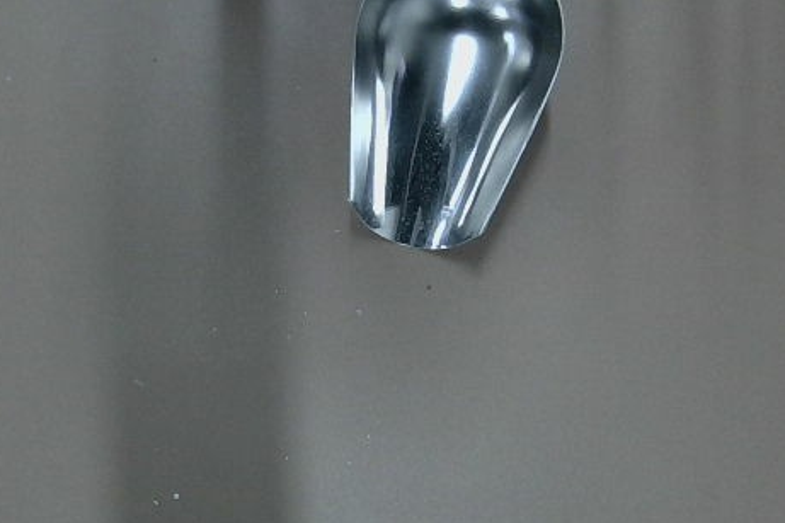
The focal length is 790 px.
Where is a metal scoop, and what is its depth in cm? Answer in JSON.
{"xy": [457, 57], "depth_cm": 38.2}
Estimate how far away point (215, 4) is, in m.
0.415
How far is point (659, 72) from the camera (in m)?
0.402
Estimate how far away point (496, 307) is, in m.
0.400
